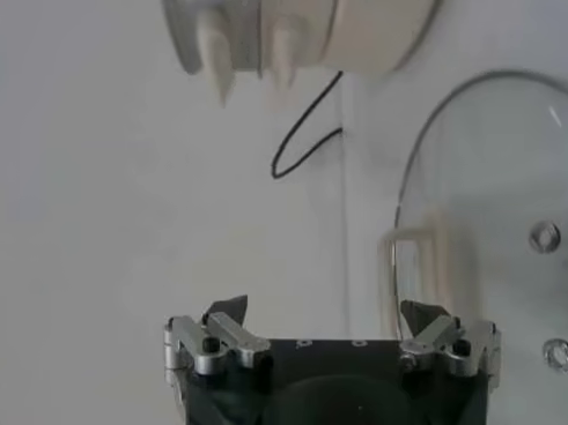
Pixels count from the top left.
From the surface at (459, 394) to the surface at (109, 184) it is 61.3 centimeters.
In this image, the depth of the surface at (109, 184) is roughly 62.7 centimeters.
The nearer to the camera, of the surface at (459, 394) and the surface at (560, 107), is the surface at (459, 394).
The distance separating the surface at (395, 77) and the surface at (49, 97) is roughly 55.6 centimeters.
